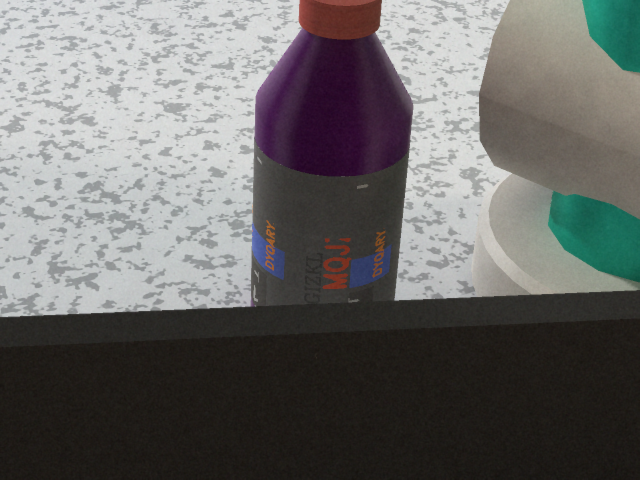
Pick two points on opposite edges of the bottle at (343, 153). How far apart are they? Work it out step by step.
Physical size ≈ 5.9 cm
Endpoints: (254, 151), (408, 155)
Size in pixels = sqrt((408 - 254)^2 + (155 - 151)^2) = 154 px
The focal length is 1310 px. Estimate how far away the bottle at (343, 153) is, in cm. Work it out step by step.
Depth = focal length * physical size / size in pixels = 1310 * 5.9 / 154 = 50.2 cm
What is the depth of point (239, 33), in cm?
79.0
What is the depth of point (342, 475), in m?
0.301
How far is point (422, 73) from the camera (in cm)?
75.7
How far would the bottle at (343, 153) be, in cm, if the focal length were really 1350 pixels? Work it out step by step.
Depth = focal length * physical size / size in pixels = 1350 * 5.9 / 154 = 51.7 cm
